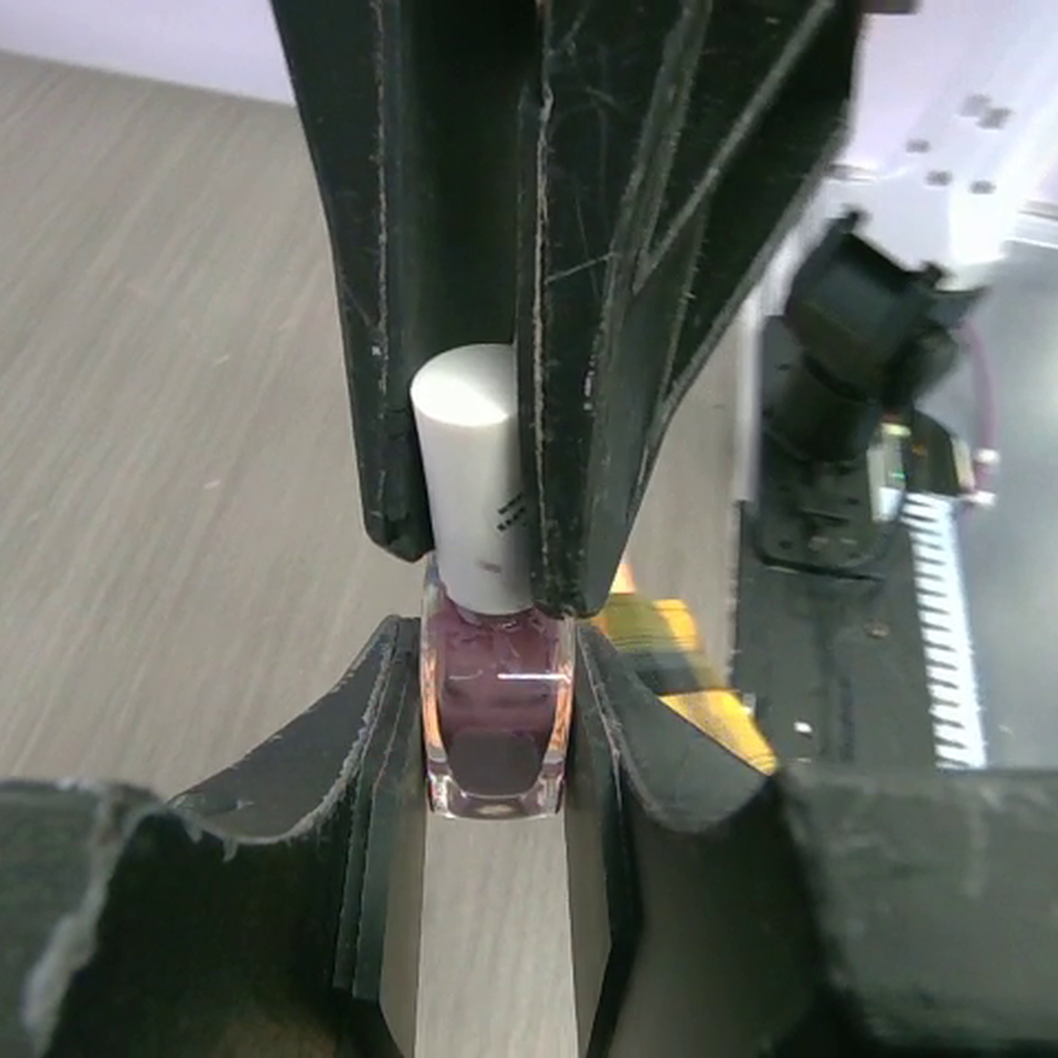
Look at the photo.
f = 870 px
With a gradient filter shading the lower part of the frame, which of the white cap near (463, 386) or the bottle near (494, 655) receives heavier shading? the bottle
Were the photo printed and hung upside down on a wall, which of the white cap near (463, 386) or the bottle near (494, 655) would be seen nearer the floor? the white cap
